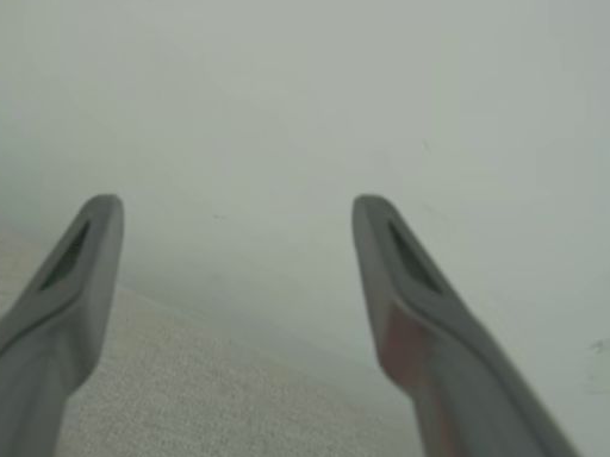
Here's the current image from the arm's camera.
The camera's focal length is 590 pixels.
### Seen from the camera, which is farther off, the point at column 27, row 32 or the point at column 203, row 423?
the point at column 27, row 32

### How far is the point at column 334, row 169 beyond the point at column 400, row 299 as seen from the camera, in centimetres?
approximately 41.1cm

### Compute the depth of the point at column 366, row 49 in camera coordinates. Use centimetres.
approximately 44.9cm

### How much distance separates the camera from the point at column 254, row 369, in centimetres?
approximately 37.4cm

